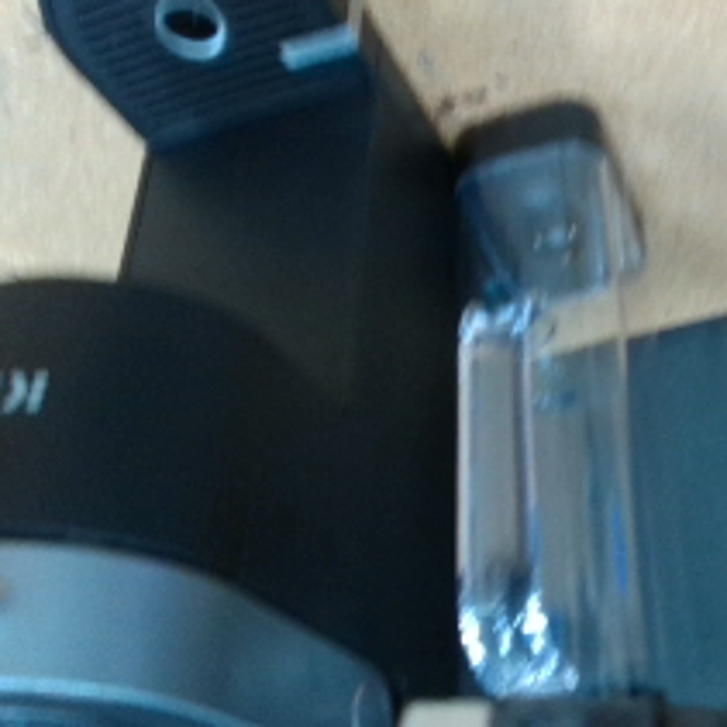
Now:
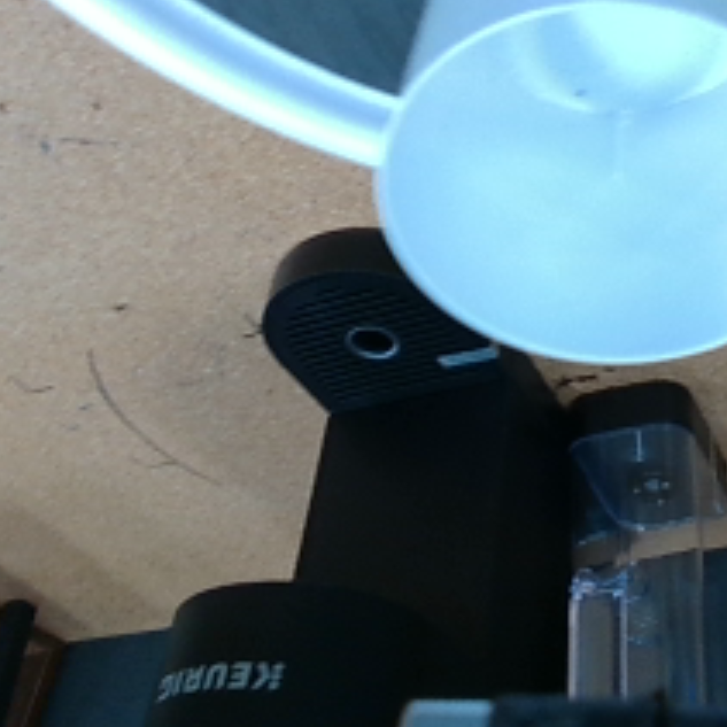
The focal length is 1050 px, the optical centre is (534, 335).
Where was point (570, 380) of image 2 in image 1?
[453, 102]
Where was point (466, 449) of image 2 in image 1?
[324, 162]
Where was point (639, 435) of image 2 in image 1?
[539, 168]
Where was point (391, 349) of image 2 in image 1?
[216, 35]
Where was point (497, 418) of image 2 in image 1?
[362, 123]
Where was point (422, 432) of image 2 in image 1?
[266, 150]
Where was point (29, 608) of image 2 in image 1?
out of view
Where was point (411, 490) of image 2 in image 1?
[255, 216]
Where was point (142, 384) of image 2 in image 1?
out of view
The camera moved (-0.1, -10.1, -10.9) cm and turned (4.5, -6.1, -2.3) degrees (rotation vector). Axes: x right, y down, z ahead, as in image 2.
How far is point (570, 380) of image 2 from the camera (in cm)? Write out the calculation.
In image 1: (453, 102)
Lens distortion: small
Without the rotation = (453, 102) rotated by (-4.5, 6.1, 2.3) degrees = (573, 187)
Disparity in y = 187 - 380 = -193 px
Pixels from centre = 187 - 335 = -148 px
Depth = (focal length × move down - pixels from centre × move ahead) / disparity = (1050 × (-10.1) - (-148) × (-10.9)) / (-193) = (-10605 - 1613.2) / (-193) = -12218.2 / (-193) = 63.3 cm
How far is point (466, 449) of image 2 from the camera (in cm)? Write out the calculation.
In image 1: (324, 162)
Lens distortion: small
Without the rotation = (324, 162) rotated by (-4.5, 6.1, 2.3) degrees = (445, 242)
Disparity in y = 242 - 449 = -207 px
Pixels from centre = 242 - 335 = -93 px
Depth = (focal length × move down - pixels from centre × move ahead) / disparity = (1050 × (-10.1) - (-93) × (-10.9)) / (-207) = (-10605 - 1013.7) / (-207) = -11618.7 / (-207) = 56.1 cm
